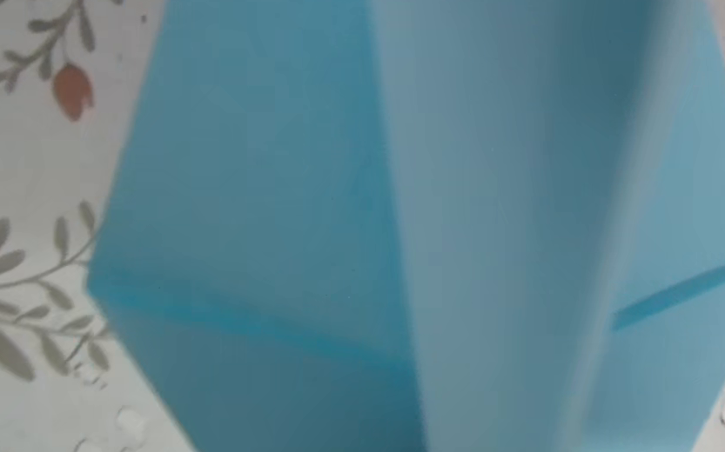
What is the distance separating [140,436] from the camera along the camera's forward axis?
0.497 ft

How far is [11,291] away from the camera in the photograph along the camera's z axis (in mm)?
146

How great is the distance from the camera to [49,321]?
147mm

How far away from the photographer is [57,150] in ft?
0.449

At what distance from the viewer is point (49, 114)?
13.5cm

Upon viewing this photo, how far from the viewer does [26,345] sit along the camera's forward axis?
149 millimetres

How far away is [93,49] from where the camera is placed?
13.1cm

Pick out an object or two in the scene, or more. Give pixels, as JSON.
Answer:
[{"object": "plane", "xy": [484, 94]}]
